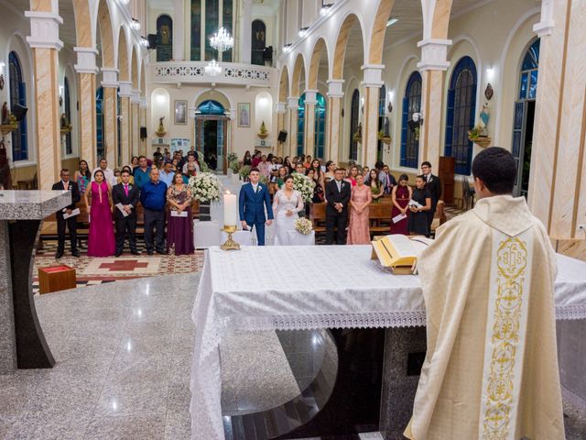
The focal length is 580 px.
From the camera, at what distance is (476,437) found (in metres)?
3.00

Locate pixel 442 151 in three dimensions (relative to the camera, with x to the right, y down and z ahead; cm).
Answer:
(490, -223, 1911)

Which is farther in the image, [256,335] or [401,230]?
[401,230]

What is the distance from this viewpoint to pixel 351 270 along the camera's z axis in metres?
3.55

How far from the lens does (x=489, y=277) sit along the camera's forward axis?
2961 mm

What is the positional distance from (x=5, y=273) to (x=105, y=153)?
14440 millimetres

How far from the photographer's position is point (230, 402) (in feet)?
13.5

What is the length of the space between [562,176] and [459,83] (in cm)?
1178

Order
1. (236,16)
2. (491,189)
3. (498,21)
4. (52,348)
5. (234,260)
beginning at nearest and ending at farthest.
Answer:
(491,189), (234,260), (52,348), (498,21), (236,16)

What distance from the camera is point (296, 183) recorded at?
10.5 m

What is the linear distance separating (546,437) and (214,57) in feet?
97.9

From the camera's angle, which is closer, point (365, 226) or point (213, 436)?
point (213, 436)

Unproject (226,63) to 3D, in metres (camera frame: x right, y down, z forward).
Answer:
(-3.36, -7.91, 29.61)

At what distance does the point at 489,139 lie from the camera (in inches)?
627

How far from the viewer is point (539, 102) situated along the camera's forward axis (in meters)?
7.29

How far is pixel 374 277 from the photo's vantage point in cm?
340

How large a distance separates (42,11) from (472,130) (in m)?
11.3

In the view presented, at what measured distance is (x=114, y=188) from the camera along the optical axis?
10406 mm

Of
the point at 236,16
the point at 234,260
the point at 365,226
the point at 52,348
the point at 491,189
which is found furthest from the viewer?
the point at 236,16

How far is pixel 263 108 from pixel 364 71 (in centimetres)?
1764

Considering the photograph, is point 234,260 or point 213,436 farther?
point 234,260

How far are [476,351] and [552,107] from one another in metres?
5.16

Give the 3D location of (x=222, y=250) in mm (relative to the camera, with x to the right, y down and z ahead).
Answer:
(-490, 215, 4086)
